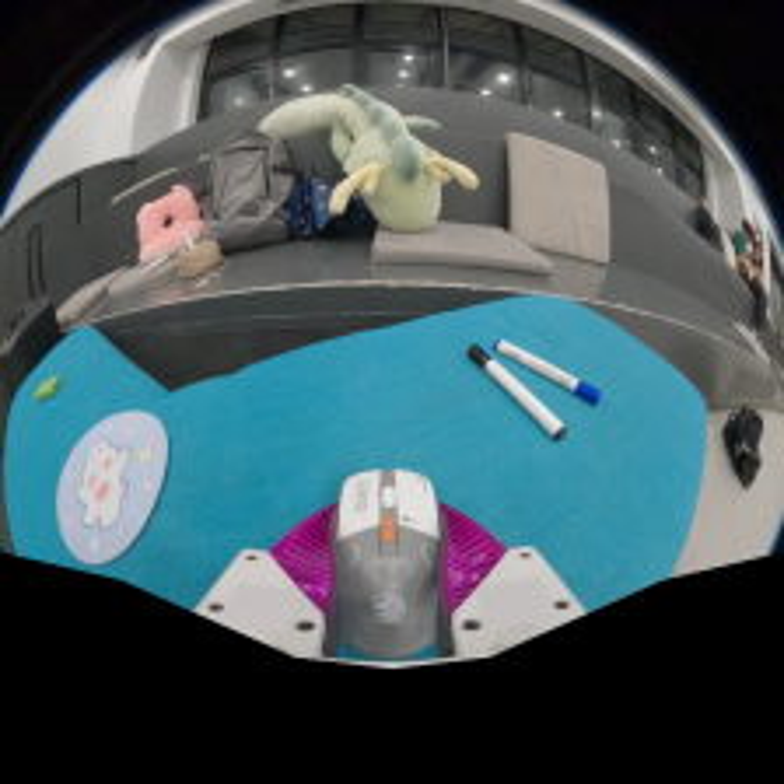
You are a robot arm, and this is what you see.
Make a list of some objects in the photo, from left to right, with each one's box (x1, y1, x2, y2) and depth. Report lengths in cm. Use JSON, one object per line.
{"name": "pink neck pillow", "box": [136, 186, 203, 262], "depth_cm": 78.6}
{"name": "gray backpack", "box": [200, 130, 294, 252], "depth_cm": 74.7}
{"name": "green dragon plush toy", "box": [259, 84, 480, 231], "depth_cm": 64.0}
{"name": "dark blue bag", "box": [284, 175, 378, 238], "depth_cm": 81.8}
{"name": "beige cushion", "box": [371, 220, 553, 276], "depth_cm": 70.9}
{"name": "blue marker", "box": [494, 340, 602, 406], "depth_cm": 35.6}
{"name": "beige cushion", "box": [508, 133, 609, 262], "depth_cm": 83.1}

